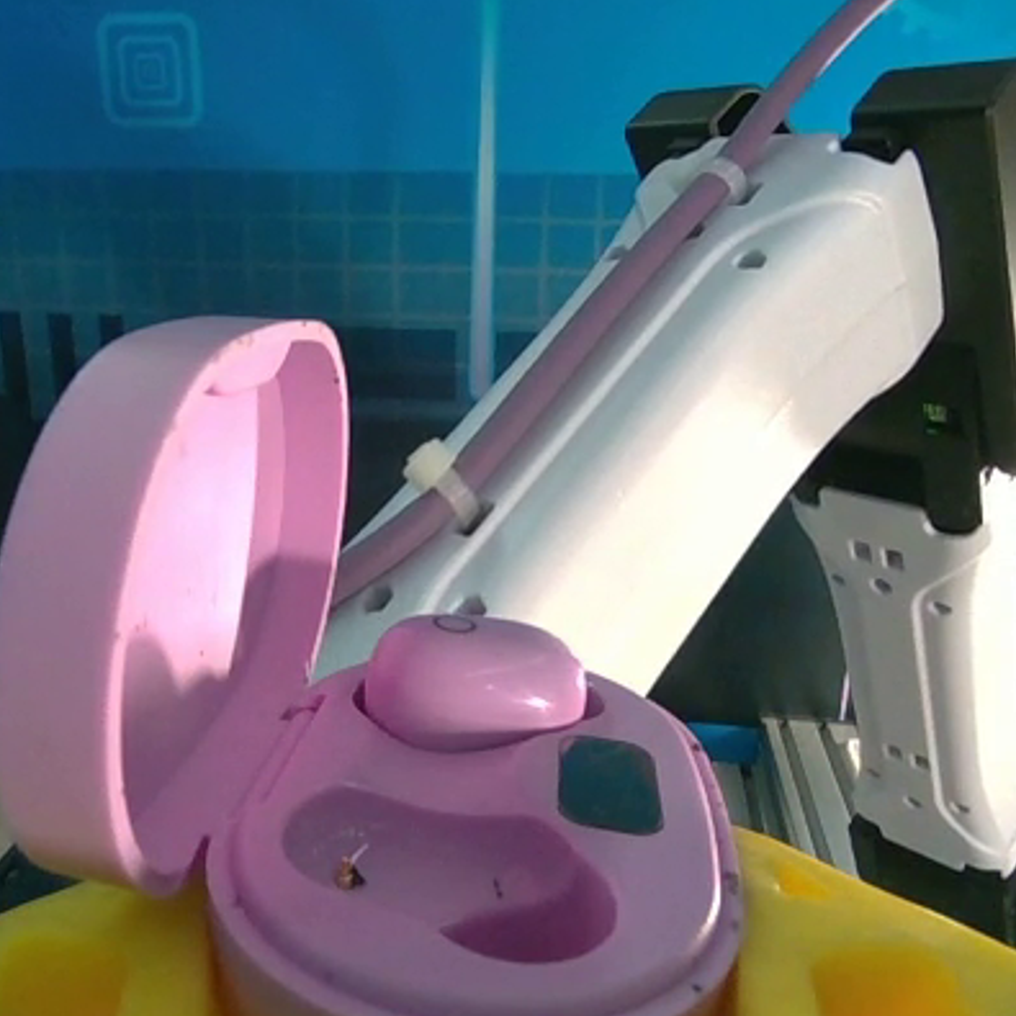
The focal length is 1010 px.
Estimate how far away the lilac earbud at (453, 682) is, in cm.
9.7
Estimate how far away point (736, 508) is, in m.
0.207
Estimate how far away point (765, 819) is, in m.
0.685
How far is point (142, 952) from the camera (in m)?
0.075
